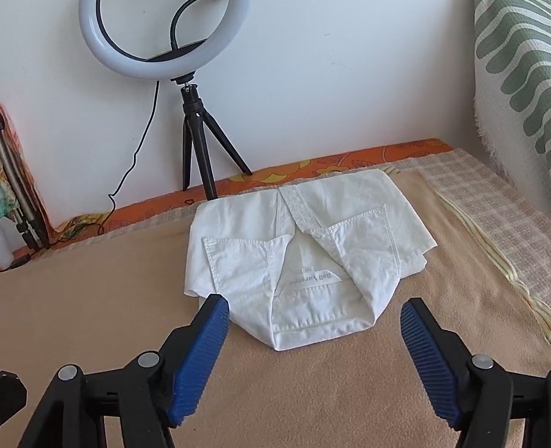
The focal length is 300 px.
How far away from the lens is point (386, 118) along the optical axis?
54.5 cm

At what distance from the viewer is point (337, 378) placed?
0.753 ft

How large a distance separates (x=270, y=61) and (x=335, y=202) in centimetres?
27.8

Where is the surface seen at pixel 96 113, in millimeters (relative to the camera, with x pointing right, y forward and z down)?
(-327, 440, -192)

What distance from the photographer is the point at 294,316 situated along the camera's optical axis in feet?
0.885

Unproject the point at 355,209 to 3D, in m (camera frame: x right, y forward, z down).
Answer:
(0.094, 0.345, -0.018)

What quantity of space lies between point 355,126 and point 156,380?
56.4 cm

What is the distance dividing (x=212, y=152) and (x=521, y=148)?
1.908ft

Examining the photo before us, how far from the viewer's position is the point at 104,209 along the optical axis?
55.2cm

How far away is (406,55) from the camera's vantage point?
1.526 ft

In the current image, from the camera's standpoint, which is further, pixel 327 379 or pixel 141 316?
pixel 141 316

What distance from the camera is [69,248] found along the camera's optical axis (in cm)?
47.7

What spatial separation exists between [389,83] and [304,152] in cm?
21.9

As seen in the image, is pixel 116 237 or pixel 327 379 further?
pixel 116 237

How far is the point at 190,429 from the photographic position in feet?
0.686

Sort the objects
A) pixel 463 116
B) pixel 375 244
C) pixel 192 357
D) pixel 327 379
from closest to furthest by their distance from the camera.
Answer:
pixel 192 357, pixel 327 379, pixel 375 244, pixel 463 116

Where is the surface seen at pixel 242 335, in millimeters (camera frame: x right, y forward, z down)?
(-35, 282, 110)

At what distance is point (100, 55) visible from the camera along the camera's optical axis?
1.074 ft

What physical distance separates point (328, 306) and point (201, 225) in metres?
0.178

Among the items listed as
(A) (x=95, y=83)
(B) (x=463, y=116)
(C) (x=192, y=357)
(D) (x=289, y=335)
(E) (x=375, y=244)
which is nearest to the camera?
(C) (x=192, y=357)

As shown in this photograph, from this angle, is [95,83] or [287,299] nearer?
[287,299]

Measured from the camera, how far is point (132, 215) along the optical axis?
20.64 inches

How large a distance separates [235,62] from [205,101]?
0.274 feet
